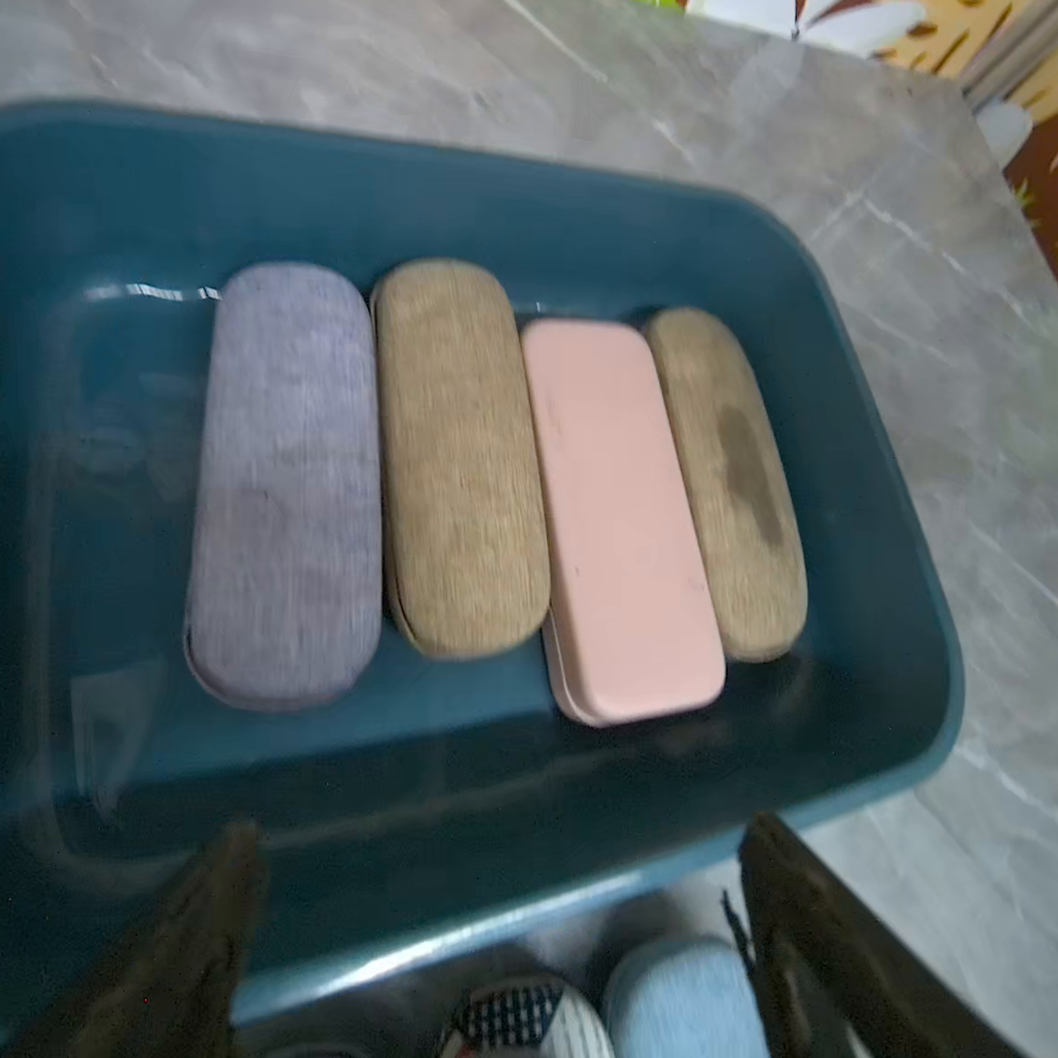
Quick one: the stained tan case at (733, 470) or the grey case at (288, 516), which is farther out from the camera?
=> The more distant is the stained tan case.
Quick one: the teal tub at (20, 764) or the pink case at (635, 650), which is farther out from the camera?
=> The more distant is the pink case.
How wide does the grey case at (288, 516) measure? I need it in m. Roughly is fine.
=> Roughly 0.06 m.
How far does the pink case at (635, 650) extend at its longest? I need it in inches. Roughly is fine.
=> close to 6 in
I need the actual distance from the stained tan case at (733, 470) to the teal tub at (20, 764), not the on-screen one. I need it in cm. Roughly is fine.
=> Close to 28 cm.
